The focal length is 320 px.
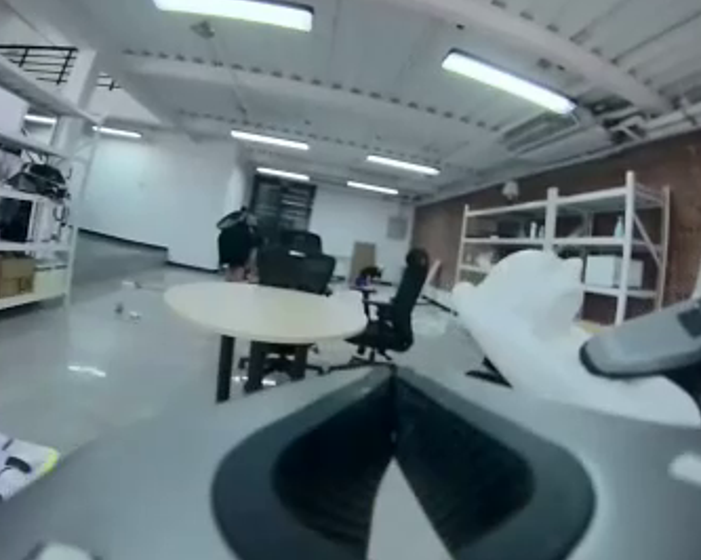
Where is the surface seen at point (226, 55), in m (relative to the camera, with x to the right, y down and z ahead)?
(-1.363, -2.259, 2.689)

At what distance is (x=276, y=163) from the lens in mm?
4998

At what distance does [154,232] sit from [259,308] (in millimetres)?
4646

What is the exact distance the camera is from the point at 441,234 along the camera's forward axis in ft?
18.322

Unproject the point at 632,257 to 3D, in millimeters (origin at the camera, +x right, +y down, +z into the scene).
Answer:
(2591, -92, 2289)

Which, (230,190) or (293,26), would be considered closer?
(293,26)

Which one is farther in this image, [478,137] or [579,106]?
[478,137]

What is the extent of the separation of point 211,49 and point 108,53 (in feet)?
4.179

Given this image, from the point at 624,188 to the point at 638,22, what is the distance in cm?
129.0

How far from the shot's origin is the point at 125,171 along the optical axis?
4.674 metres

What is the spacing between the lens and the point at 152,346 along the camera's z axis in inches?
94.63

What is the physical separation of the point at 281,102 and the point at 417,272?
9.710ft

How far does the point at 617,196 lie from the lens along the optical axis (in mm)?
2056

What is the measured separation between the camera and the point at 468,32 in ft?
5.949

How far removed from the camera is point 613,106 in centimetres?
212.9

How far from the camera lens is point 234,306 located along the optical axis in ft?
4.553

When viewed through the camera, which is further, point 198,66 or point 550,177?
point 550,177

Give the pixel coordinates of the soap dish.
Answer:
(542,318)
